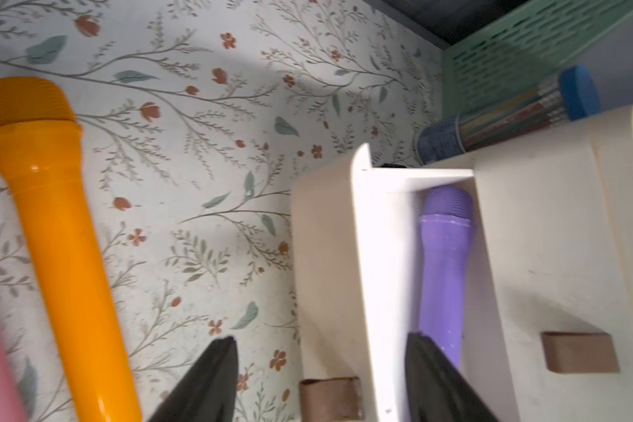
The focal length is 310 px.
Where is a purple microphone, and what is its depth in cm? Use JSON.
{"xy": [447, 205], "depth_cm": 27.4}
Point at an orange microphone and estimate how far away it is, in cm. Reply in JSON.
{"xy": [30, 139], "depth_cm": 17.9}
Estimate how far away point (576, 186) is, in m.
0.201
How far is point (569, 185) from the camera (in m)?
0.204
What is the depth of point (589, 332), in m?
0.194
